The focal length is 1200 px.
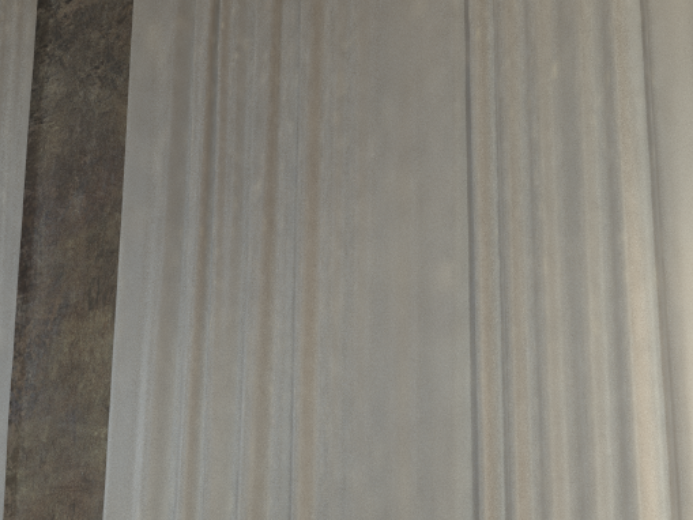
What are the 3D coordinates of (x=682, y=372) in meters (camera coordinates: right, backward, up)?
(1.66, -6.09, -0.56)

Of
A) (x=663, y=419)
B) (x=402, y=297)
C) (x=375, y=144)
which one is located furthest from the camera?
(x=375, y=144)

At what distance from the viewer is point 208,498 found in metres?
7.12

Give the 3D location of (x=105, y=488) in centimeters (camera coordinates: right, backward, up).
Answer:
(-156, -757, -146)

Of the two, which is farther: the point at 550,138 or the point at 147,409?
the point at 147,409

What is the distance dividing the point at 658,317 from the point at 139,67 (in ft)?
13.8

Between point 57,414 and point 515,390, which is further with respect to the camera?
point 57,414

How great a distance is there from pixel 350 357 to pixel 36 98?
385 cm

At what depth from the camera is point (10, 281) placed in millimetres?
8690

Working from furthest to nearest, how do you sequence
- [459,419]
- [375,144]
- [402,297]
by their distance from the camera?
[375,144], [402,297], [459,419]

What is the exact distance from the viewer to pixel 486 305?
6737mm

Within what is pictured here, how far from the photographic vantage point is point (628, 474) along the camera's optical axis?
6.02m

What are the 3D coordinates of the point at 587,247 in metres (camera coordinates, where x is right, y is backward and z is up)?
(1.27, -6.59, 0.05)

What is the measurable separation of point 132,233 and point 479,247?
2587 mm

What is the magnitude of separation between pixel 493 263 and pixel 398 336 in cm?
66

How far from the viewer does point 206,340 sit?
766 cm

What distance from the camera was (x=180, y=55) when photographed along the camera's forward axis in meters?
8.61

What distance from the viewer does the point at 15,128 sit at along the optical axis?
30.2 feet

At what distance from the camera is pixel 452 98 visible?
24.2 ft

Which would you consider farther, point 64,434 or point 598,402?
point 64,434

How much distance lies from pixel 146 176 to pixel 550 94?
2.83 meters

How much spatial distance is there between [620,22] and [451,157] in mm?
1130

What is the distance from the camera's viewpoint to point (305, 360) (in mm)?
7160
